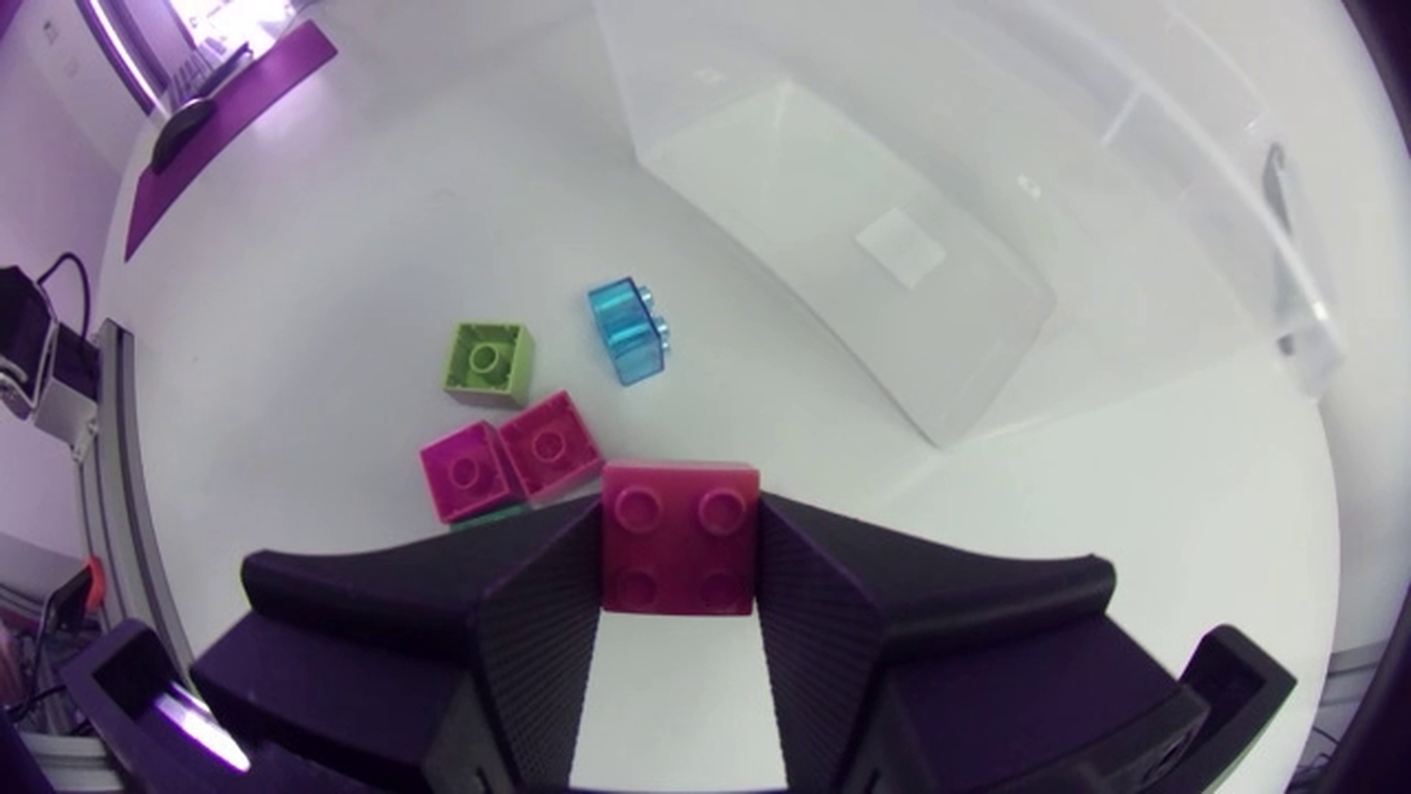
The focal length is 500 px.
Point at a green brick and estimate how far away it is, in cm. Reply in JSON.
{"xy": [492, 345], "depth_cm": 20.9}
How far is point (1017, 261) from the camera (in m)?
0.239
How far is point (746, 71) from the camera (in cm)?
30.1
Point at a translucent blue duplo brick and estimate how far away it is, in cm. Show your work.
Position in the image: (633, 331)
Edge pixels: (613, 283), (651, 372)
Size in the image = √((651 - 613)² + (372 - 283)²) = 97 px
True size ≈ 3.9 cm
Distance from the camera = focal length · true size / size in the image = 500 · 3.9 / 97 = 20.1 cm
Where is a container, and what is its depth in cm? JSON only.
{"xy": [997, 173], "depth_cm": 26.7}
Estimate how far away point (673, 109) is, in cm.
28.3
